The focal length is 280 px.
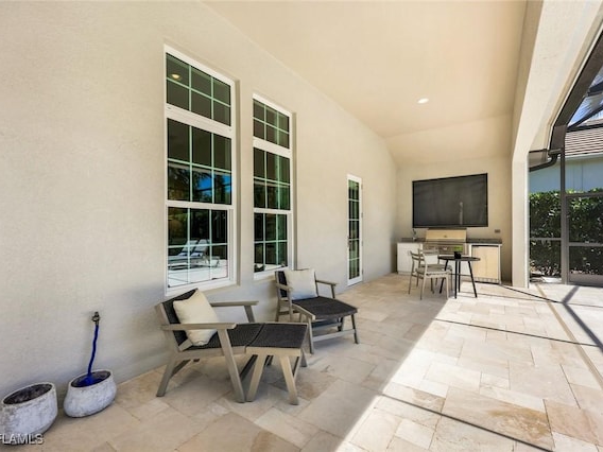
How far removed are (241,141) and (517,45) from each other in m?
3.56

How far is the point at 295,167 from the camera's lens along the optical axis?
4306mm

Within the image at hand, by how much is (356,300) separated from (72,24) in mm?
4676

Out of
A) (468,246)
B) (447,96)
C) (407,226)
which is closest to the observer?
(447,96)

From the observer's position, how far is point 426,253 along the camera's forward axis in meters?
5.82

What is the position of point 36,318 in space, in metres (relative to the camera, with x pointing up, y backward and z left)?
(-0.63, -1.95, 1.78)

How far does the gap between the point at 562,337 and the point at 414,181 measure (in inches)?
209

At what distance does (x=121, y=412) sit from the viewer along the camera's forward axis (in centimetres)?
199

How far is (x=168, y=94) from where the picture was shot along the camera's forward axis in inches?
110

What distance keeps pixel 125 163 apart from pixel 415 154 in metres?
6.92

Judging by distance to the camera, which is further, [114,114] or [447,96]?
[447,96]

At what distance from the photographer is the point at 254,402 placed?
2.06m

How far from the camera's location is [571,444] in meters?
1.59

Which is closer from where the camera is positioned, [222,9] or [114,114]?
[114,114]

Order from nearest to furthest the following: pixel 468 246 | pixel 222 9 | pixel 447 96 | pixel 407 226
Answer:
pixel 222 9, pixel 447 96, pixel 468 246, pixel 407 226

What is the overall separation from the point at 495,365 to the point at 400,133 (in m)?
5.60

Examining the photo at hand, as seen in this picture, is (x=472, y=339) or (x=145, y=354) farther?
(x=472, y=339)

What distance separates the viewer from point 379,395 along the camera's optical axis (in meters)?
2.10

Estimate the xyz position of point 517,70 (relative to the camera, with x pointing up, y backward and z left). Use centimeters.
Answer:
(221, -386, -308)

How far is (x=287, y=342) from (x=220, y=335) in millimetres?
496

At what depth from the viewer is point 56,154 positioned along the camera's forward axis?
2.03 m

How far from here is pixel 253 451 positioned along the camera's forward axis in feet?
5.23

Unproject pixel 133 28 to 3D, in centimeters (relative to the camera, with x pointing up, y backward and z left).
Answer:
(169, -243, 143)
